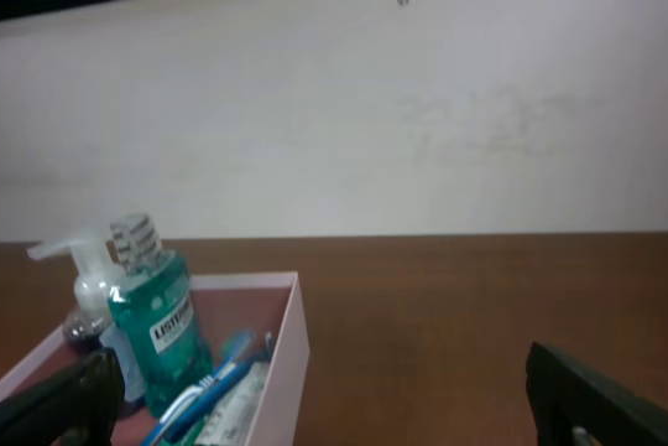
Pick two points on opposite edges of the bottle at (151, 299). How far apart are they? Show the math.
Actual size ≈ 15.9 cm
Edge pixels: (129, 215), (177, 396)
Size in the image = sqrt((177 - 129)^2 + (396 - 215)^2) = 187 px
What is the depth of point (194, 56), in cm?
59.7
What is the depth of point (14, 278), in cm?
65.7
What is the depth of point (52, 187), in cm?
74.2
